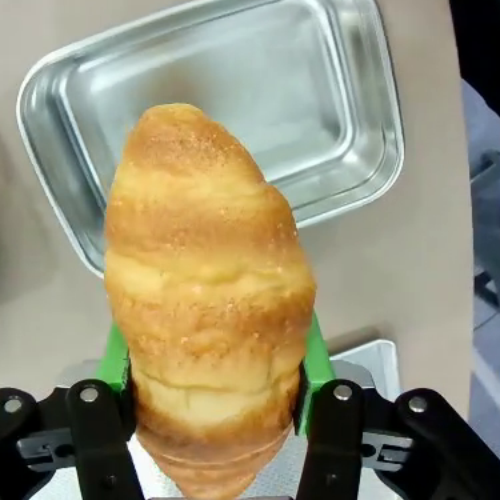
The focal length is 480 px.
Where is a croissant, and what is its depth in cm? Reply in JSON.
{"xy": [202, 239], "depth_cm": 10.3}
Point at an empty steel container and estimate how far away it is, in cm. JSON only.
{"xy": [320, 79], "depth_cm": 28.0}
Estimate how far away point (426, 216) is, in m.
0.331
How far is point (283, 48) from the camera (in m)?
0.271
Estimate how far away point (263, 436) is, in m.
0.108
